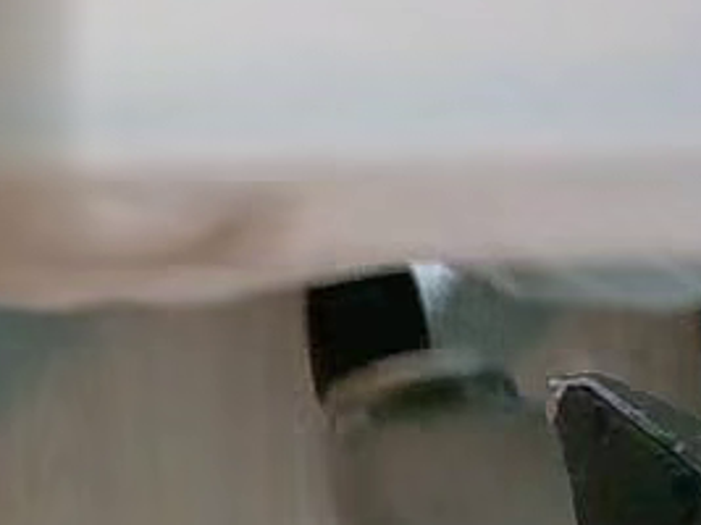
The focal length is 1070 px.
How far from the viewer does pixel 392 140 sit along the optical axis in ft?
0.718

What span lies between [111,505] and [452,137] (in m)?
0.488

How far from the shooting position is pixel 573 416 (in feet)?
0.373

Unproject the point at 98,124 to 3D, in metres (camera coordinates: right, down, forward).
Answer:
(-0.051, -0.028, 0.212)

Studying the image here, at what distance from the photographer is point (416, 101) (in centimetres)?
21.1

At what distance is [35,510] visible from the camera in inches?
25.25

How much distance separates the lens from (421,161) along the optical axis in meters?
0.224

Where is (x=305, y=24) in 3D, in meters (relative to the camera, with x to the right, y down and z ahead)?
(-0.009, -0.044, 0.203)

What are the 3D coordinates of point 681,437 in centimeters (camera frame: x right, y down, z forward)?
(2.8, 1.5, 9.6)

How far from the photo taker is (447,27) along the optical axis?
7.98 inches

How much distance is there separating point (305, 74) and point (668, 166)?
7.4 cm

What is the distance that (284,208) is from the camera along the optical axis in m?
0.235

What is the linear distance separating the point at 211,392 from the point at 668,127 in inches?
18.18

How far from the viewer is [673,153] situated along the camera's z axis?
22.1cm

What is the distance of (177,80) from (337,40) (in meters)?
0.032

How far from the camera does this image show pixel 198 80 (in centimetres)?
20.8
